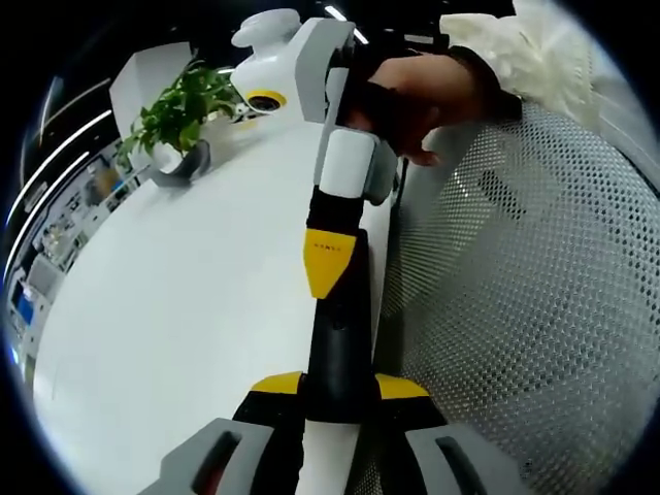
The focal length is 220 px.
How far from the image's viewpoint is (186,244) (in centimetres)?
23.4

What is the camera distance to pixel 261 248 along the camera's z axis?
0.21 meters

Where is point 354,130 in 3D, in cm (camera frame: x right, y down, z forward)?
(0.5, -5.2, 7.3)

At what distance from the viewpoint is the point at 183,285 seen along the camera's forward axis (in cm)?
18.5

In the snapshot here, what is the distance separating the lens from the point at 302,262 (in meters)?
0.19

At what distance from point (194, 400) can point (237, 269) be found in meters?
0.13

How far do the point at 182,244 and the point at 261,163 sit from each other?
0.24 m

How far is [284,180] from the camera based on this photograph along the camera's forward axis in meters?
0.31

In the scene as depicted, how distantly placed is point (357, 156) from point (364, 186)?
0.01 metres

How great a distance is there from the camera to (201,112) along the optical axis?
357 millimetres

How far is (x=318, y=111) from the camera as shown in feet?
0.39

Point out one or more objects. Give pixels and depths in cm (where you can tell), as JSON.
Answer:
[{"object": "black remote control", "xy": [338, 340], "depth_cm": 11.2}, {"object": "potted plant", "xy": [177, 114]}, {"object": "white bench", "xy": [175, 308], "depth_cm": 16.5}]

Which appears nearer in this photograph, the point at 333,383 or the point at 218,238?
the point at 333,383

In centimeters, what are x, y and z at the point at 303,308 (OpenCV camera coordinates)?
(-2.8, 3.2, 15.6)

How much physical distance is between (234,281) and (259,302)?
4.0cm

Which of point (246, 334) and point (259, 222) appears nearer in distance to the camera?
point (246, 334)

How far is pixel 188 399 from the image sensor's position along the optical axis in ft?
0.35

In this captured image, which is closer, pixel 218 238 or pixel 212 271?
pixel 212 271
